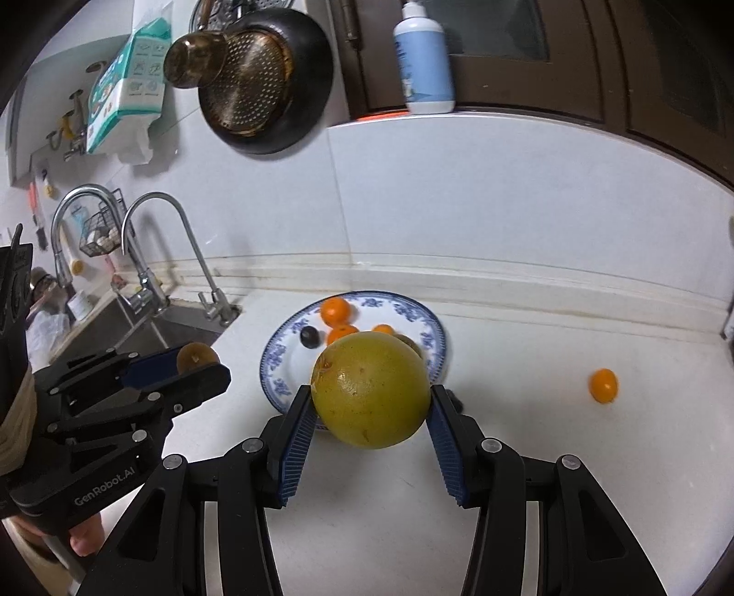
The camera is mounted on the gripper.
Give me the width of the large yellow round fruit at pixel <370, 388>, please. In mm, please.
about 46 millimetres

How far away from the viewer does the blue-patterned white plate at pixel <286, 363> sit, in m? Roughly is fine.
about 0.33 metres

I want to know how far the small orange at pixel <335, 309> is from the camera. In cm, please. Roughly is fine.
about 36 centimetres

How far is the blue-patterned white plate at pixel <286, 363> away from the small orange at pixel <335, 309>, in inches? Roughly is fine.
about 4 inches

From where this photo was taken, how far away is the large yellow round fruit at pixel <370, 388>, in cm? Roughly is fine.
about 10 centimetres

